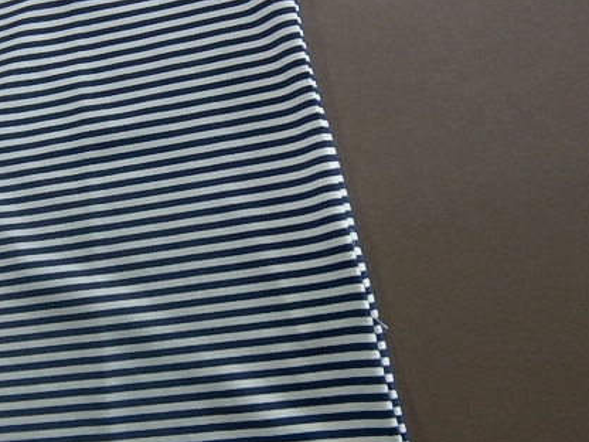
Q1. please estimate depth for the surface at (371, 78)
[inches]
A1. 11.2 inches.

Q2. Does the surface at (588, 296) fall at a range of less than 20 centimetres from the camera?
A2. No.

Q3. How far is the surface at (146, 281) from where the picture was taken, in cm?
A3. Maybe 28.9 centimetres.

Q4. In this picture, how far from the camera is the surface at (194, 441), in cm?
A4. I'd say 27.4 centimetres.

